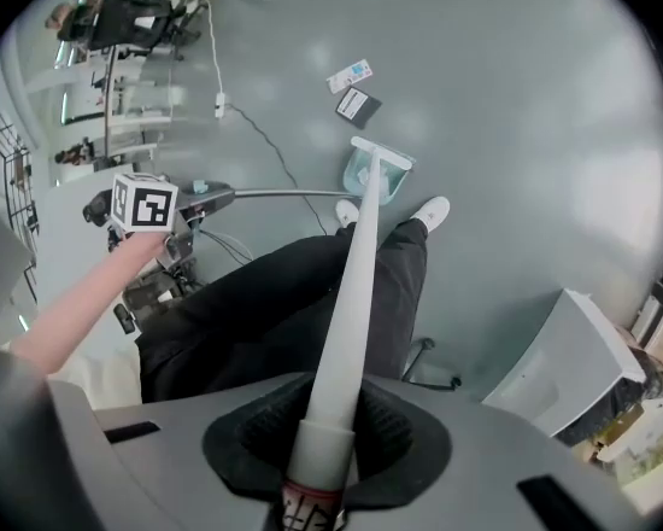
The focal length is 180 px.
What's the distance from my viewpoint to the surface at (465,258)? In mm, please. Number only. 706
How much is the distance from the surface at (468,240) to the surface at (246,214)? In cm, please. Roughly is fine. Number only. 141
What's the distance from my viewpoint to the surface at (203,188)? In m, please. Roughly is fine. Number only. 0.27
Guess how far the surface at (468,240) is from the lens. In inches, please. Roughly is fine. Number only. 27
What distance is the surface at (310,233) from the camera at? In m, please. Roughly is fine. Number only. 1.08
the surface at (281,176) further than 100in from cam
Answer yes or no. no
